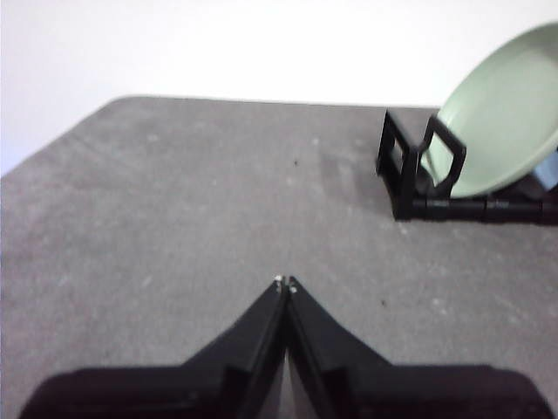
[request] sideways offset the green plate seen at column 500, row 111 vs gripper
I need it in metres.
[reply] right 0.235 metres
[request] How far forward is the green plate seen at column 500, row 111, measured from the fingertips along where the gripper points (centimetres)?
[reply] 33.0 centimetres
